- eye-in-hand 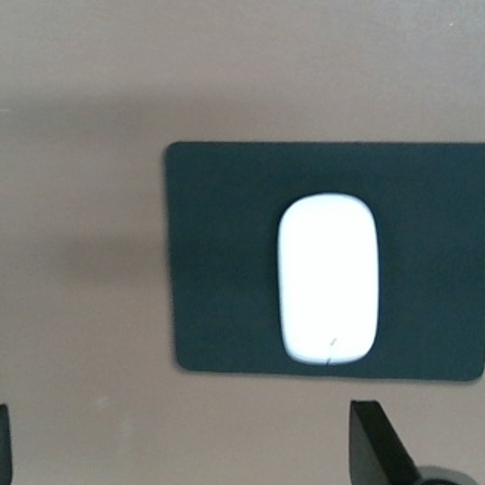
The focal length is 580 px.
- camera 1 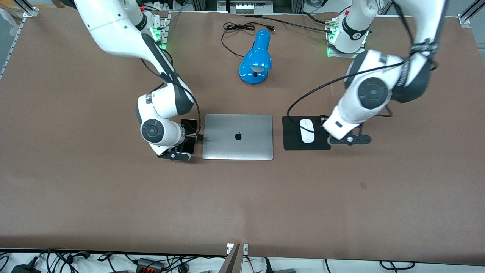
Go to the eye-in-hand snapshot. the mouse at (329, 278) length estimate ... 11.0 centimeters
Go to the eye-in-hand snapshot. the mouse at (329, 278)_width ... 6.0 centimeters
